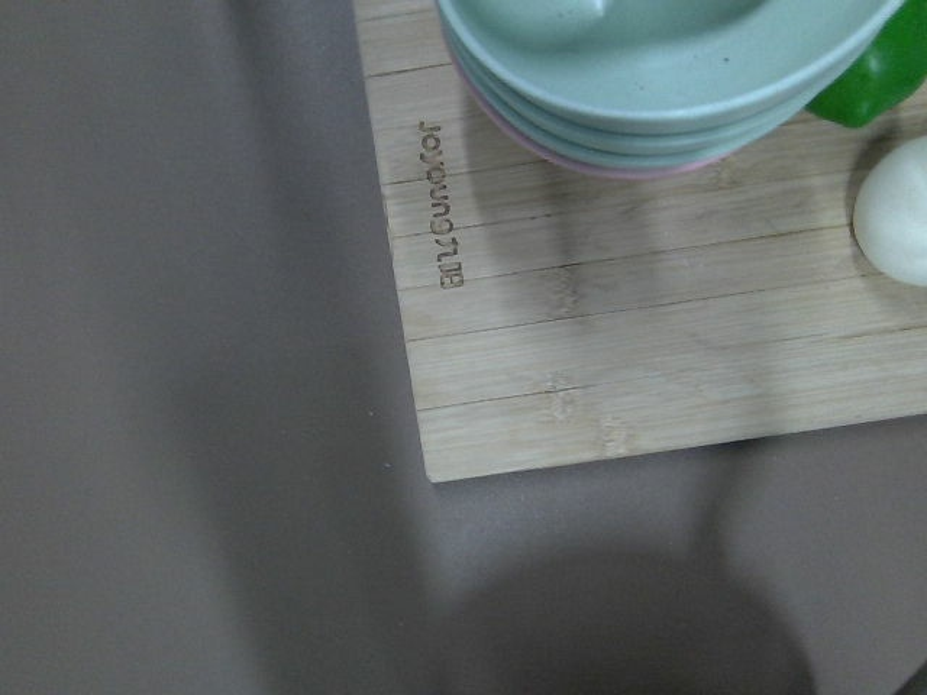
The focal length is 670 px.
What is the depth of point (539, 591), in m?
0.318
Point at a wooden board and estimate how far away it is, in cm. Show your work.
Pixel: (703, 307)
Endpoints: (392, 241), (861, 178)
Size in pixels = √((861 - 392)² + (241 - 178)²) = 473 px
Actual size ≈ 20.1 cm
Distance = focal length · actual size / size in pixels = 670 · 20.1 / 473 = 28.5 cm
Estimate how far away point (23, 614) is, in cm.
32.4
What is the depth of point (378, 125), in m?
0.283
